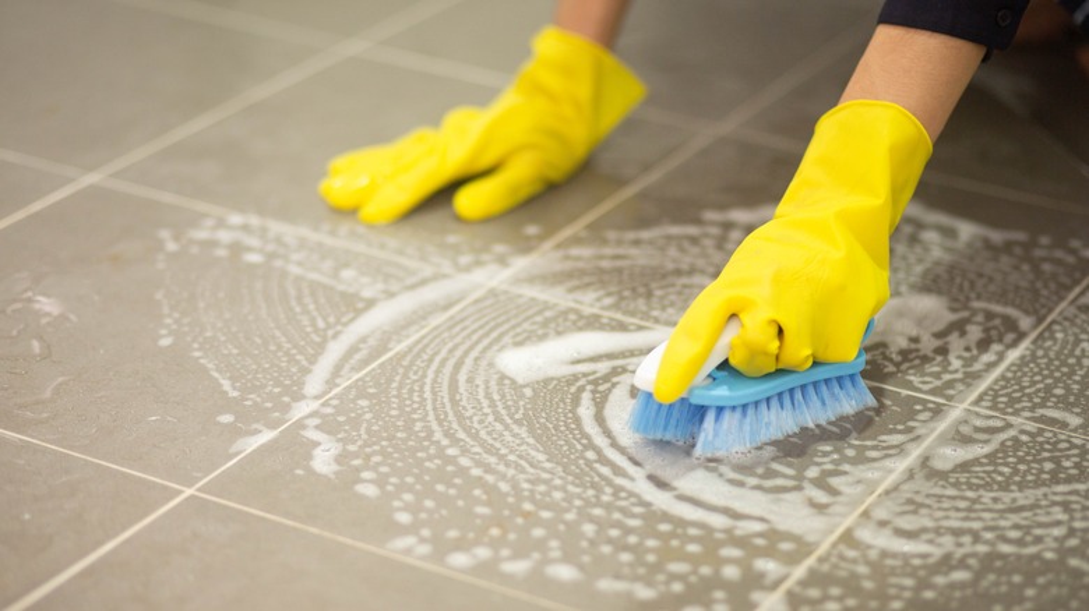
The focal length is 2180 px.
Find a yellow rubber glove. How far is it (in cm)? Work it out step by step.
Location: (497, 138)
Edge pixels: (338, 208), (634, 77)
Span in pixels = sqrt((634 - 338)^2 + (208 - 77)^2) = 324 px
True span ≈ 24.0 cm
Depth = focal length * true span / span in pixels = 2180 * 24.0 / 324 = 161.5 cm
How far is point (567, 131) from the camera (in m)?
1.639
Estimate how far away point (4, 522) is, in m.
1.229
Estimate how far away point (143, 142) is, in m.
1.664
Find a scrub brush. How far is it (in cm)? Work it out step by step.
Location: (746, 401)
Edge pixels: (631, 412), (869, 389)
Span in pixels = sqrt((869 - 631)^2 + (412 - 389)^2) = 239 px
True span ≈ 14.4 cm
Depth = focal length * true span / span in pixels = 2180 * 14.4 / 239 = 131.3 cm
